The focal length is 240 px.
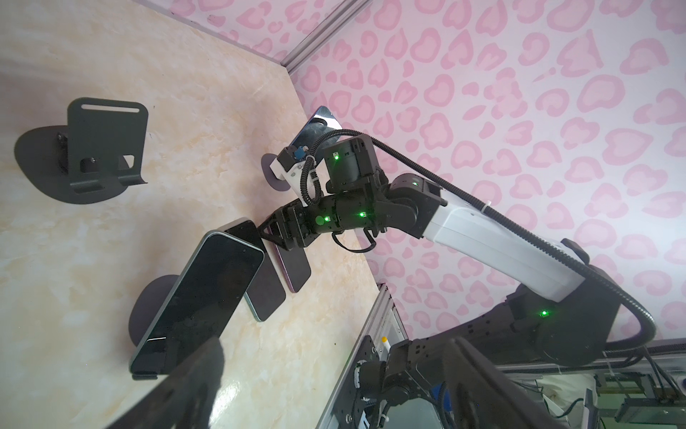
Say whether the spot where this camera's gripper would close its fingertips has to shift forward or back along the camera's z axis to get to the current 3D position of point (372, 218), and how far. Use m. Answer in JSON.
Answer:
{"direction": "forward", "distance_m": 0.246}

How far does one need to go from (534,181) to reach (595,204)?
0.419ft

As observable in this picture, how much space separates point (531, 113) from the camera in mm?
557

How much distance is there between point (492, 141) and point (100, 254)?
2.503ft

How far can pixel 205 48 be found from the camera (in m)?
0.471

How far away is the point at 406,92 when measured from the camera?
0.654 metres

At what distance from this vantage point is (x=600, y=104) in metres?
0.507

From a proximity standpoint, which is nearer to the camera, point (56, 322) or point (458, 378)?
point (458, 378)

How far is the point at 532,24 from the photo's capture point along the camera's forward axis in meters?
0.519

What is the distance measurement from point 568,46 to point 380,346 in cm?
77.1

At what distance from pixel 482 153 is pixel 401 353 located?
496mm

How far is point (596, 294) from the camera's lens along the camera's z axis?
0.259 m

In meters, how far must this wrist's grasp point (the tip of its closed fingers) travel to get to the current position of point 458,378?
0.047

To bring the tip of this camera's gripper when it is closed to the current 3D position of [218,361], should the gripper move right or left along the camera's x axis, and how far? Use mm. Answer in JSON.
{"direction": "left", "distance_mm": 43}

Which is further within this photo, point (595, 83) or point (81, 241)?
point (595, 83)

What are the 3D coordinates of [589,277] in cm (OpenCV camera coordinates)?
(28.2, 6.5, 26.3)

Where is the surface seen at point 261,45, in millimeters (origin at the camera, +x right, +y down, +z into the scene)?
(-192, -417, 636)

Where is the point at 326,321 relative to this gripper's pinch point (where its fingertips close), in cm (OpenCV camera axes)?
(-1.6, 16.0, 41.0)

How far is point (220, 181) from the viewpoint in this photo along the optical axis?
0.400 m

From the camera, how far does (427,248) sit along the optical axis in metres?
0.731

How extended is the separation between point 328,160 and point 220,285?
0.643ft

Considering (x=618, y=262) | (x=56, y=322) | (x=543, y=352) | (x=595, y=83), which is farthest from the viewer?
(x=618, y=262)

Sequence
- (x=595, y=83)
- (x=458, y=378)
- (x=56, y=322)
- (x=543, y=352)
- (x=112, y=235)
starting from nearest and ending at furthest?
(x=458, y=378), (x=56, y=322), (x=112, y=235), (x=543, y=352), (x=595, y=83)

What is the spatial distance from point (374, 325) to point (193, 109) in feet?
2.037

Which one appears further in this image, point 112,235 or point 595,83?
point 595,83

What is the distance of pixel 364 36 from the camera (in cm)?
66.0

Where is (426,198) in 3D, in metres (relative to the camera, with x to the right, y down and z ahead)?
(0.115, -0.018, 0.298)
